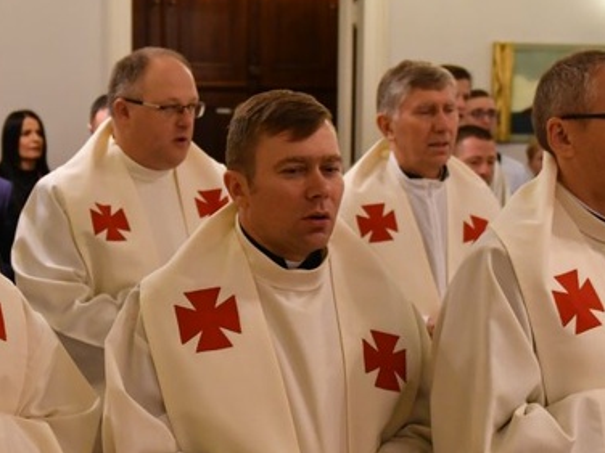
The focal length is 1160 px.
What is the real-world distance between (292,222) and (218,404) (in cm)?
43

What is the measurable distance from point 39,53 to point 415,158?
5.14m

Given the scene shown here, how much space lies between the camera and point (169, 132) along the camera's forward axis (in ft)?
13.4

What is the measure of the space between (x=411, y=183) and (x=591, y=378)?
1884mm

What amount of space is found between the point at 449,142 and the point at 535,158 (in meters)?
4.20

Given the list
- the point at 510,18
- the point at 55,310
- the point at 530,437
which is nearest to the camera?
the point at 530,437

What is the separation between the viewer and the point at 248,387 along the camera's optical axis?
2556 mm

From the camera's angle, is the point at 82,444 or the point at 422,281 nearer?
the point at 82,444

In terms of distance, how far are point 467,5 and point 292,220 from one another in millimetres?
7632

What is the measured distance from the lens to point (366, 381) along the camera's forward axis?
2679 millimetres

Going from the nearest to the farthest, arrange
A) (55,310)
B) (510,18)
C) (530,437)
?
(530,437) < (55,310) < (510,18)

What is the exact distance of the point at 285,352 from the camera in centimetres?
264

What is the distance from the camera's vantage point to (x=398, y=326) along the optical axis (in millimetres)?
2773

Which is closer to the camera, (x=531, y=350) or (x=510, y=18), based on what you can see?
(x=531, y=350)

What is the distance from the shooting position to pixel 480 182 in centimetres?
467

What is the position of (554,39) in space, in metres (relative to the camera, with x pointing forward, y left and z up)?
(10.06, -2.16, 1.61)

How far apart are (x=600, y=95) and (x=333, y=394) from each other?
950mm

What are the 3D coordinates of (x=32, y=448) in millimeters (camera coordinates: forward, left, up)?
(2446, 572, -473)

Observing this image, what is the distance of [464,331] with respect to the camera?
2630 mm

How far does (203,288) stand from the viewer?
262 centimetres

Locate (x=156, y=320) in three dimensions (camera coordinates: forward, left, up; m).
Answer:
(2.60, 0.33, -0.21)

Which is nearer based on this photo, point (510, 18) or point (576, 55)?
point (576, 55)

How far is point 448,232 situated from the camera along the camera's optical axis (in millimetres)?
4487
